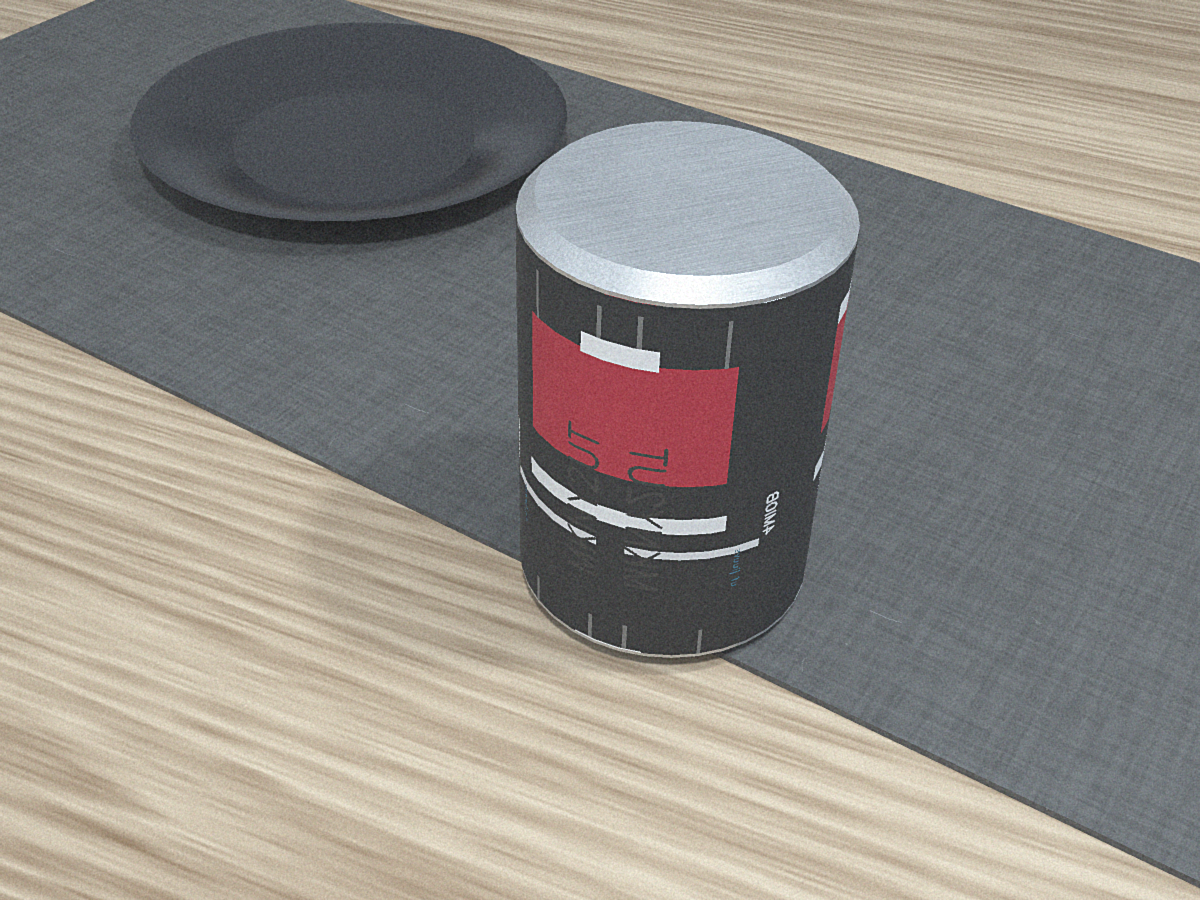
The 3D distance between the can located at (x=675, y=379) and the plate located at (x=348, y=121) comes to 30.7 cm.
Given the can located at (x=675, y=379) and the plate located at (x=348, y=121), the farther one from the lens is the plate.
The surface at (x=511, y=441) is at a depth of 41.8 cm.
Measured from the camera, the surface at (x=542, y=86) is 56.0 cm away.
The surface at (x=1084, y=335) is at a depth of 46.7 cm.
The camera sees the surface at (x=588, y=559) at a depth of 33.7 cm.
From the lens, the surface at (x=503, y=99) is about 56.2 cm away.
The surface at (x=511, y=441) and the surface at (x=503, y=99) sit about 19.6 cm from each other.
